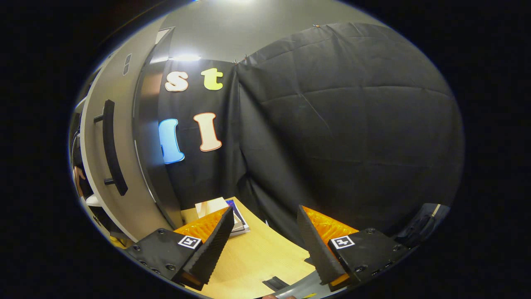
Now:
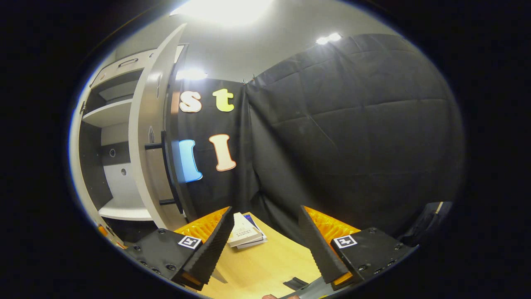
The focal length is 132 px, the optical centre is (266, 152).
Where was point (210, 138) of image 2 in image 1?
[195, 117]
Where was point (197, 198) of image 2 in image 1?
[177, 181]
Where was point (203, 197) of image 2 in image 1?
[186, 180]
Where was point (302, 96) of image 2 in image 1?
[294, 73]
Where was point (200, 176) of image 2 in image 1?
[182, 157]
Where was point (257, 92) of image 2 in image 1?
[248, 71]
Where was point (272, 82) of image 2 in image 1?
[264, 61]
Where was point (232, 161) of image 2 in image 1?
[218, 141]
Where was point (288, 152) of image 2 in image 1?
[277, 133]
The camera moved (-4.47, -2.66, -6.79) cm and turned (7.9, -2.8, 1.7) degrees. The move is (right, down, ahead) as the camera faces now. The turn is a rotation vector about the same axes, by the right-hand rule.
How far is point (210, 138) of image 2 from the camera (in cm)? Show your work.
Match in image 1: (195, 117)
Lens distortion: too large to triangulate
Depth ≈ 94.7 cm
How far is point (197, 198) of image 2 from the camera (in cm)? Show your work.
Match in image 1: (177, 181)
Lens distortion: too large to triangulate
Depth ≈ 75.4 cm
